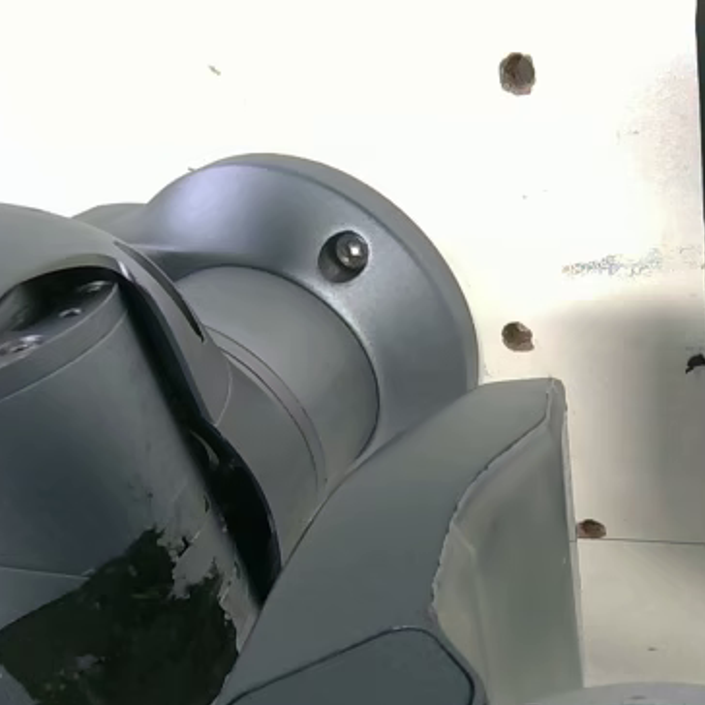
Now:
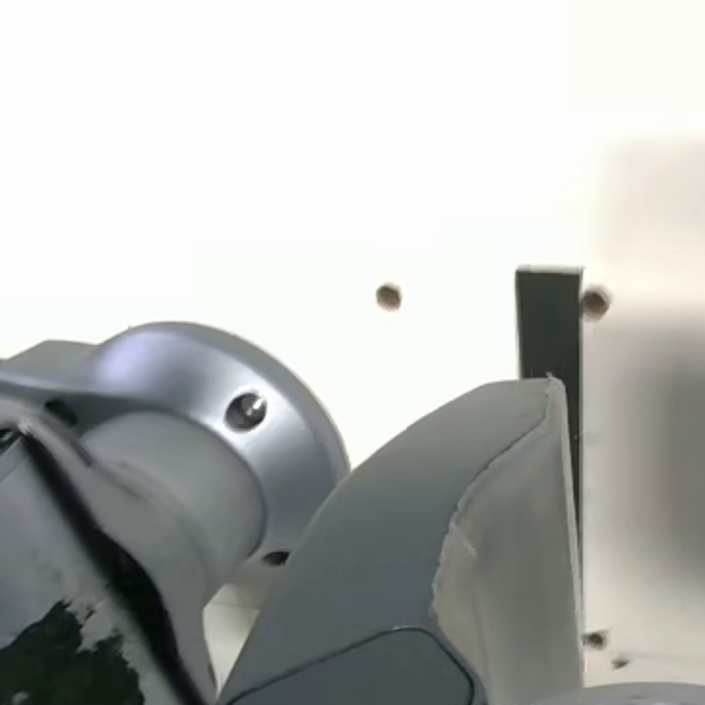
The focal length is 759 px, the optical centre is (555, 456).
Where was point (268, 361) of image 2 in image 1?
[363, 191]
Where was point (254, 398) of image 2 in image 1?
[351, 240]
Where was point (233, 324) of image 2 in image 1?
[317, 147]
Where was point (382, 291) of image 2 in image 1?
[508, 65]
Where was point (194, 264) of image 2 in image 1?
[261, 67]
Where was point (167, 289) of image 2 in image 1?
[232, 110]
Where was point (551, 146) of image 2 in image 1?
out of view
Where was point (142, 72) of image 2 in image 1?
out of view
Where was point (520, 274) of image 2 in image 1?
out of view
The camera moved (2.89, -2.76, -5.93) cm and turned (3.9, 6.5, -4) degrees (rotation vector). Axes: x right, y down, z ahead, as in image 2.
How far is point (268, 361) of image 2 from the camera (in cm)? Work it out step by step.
Same point in image 1: (363, 191)
Lens distortion: small
Corrected for the turn = (363, 191) rotated by (-3.9, -6.5, 4) degrees = (291, 224)
Shift in y = 224 - 361 = -137 px
Pixels from centre = 224 - 456 = -232 px
Depth = (focal length · move down - pixels from centre · move ahead) / shift = (759 · (-2.76) - (-232) · (-5.93)) / (-137) = (-2094.84 - 1375.76) / (-137) = -3470.6 / (-137) = 25.3 cm
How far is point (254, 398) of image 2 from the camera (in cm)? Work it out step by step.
Same point in image 1: (351, 240)
Lens distortion: small
Corrected for the turn = (351, 240) rotated by (-3.9, -6.5, 4) degrees = (274, 271)
Shift in y = 271 - 398 = -127 px
Pixels from centre = 271 - 456 = -185 px
Depth = (focal length · move down - pixels from centre · move ahead) / shift = (759 · (-2.76) - (-185) · (-5.93)) / (-127) = (-2094.84 - 1097.05) / (-127) = -3191.89 / (-127) = 25.1 cm
